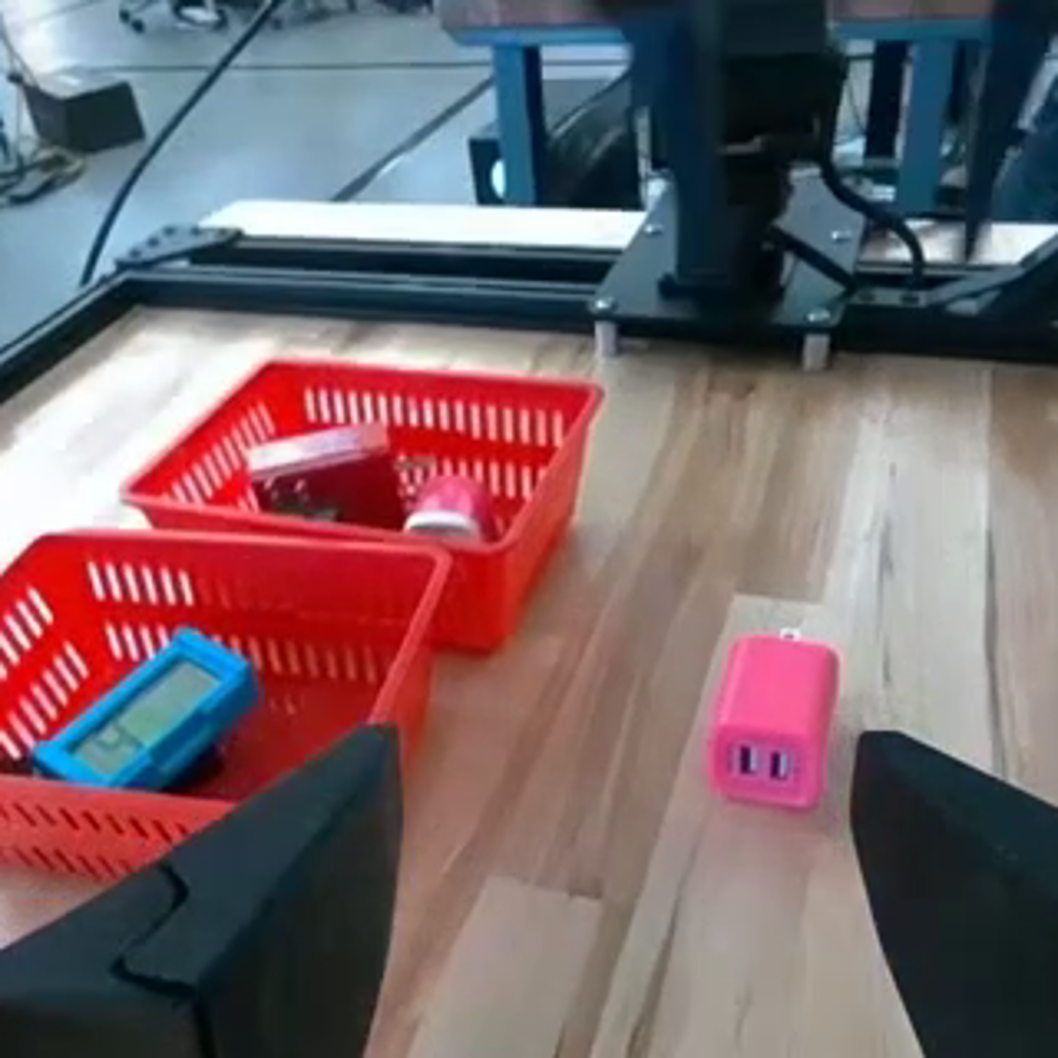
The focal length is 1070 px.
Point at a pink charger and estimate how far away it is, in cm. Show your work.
Position in the image: (775, 692)
Edges: (761, 800), (782, 633)
Apparent span = sqrt((782 - 761)^2 + (800 - 633)^2) = 168 px
True span: about 5.1 cm
Distance from the camera = focal length * true span / apparent span = 1070 * 5.1 / 168 = 32.5 cm
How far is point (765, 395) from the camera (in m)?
0.514
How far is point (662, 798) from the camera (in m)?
0.329
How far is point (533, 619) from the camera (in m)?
0.400
